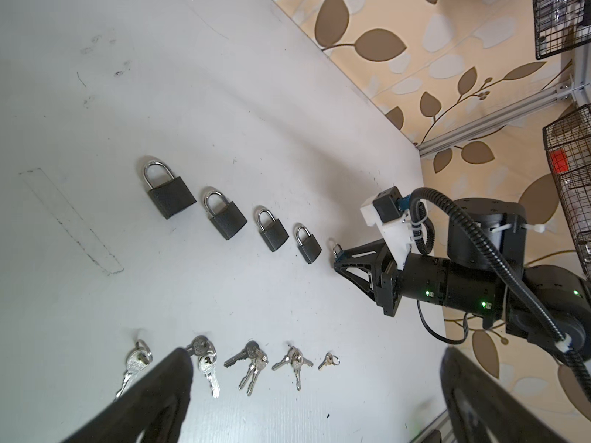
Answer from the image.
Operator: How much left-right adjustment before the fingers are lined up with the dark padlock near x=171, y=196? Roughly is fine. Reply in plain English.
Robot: To be in line with the dark padlock near x=171, y=196, the fingertips should slide 136 millimetres to the left.
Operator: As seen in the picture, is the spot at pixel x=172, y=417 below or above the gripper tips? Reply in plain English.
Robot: In the picture, the spot at pixel x=172, y=417 is below the gripper tips.
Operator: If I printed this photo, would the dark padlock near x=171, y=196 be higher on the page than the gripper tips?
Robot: Yes.
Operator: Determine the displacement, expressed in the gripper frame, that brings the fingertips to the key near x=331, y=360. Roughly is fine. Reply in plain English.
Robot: The fingertips will meet the key near x=331, y=360 after a gripper-frame move of 23 millimetres to the right, 240 millimetres down and 172 millimetres forward.
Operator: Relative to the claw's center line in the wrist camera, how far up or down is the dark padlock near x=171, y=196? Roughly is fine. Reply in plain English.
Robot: Aligning the fingers with the dark padlock near x=171, y=196, as seen in the wrist camera, takes a vertical move of 2 millimetres up.
